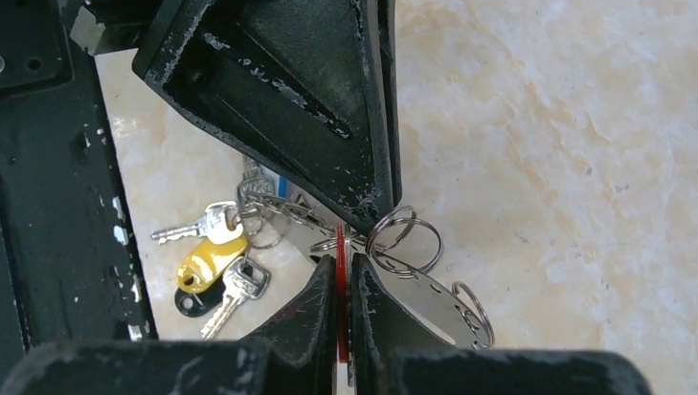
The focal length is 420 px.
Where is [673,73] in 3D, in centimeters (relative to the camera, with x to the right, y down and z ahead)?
(23.6, -9.0, 29.4)

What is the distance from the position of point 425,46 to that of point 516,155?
95 millimetres

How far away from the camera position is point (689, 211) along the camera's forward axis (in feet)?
0.911

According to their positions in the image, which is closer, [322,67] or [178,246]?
[322,67]

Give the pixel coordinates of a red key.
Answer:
(341,253)

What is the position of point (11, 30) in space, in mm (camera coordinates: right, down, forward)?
(-197, -98, 248)

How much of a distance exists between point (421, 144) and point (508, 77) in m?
0.080

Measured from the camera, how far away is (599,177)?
0.276m

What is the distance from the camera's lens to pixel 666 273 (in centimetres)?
26.9

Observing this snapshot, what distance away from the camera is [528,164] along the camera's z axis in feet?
0.895

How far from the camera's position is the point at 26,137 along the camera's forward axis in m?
0.245

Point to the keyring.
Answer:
(433, 306)

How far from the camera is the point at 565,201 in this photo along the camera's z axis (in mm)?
271

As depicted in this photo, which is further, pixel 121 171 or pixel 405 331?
pixel 121 171

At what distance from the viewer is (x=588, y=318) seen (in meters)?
0.259

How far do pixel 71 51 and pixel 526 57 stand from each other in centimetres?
29.4

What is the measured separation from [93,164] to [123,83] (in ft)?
0.176

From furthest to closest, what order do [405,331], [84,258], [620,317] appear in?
[620,317]
[84,258]
[405,331]

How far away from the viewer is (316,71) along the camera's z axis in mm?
116
